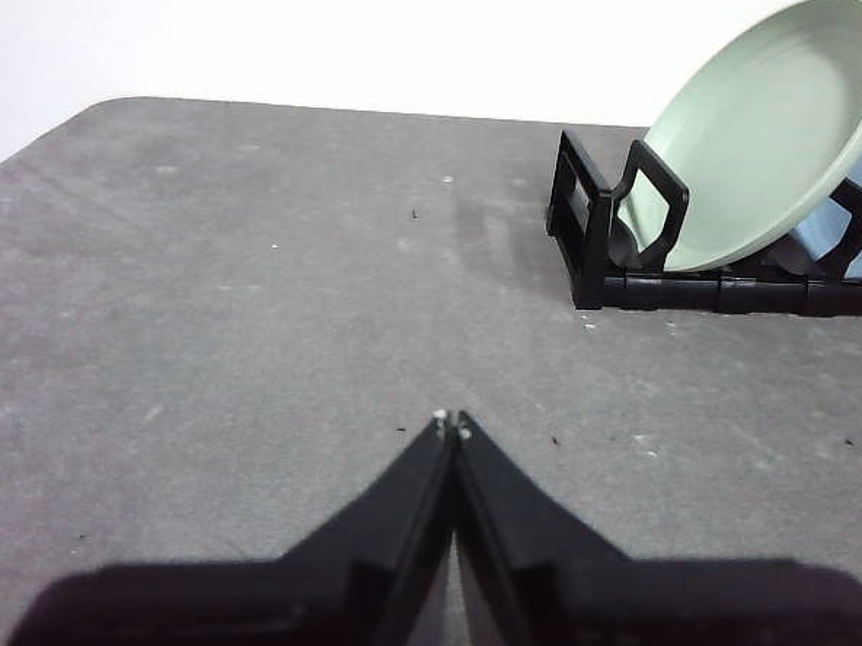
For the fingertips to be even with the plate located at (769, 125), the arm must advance 33.2 centimetres.
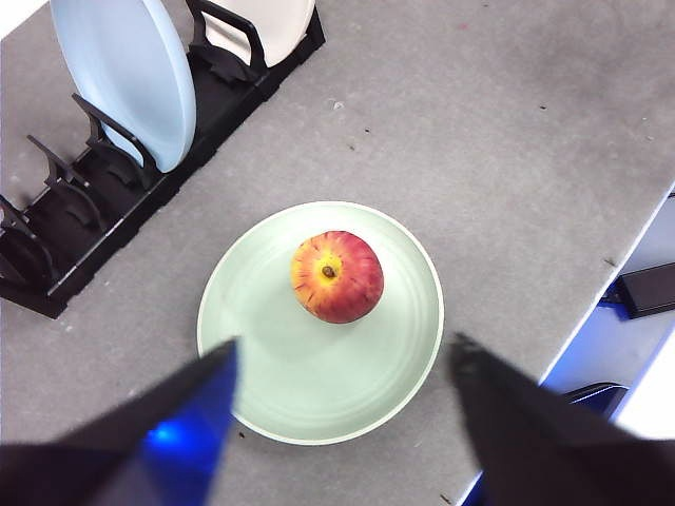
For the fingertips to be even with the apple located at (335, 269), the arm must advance 22.7 centimetres.
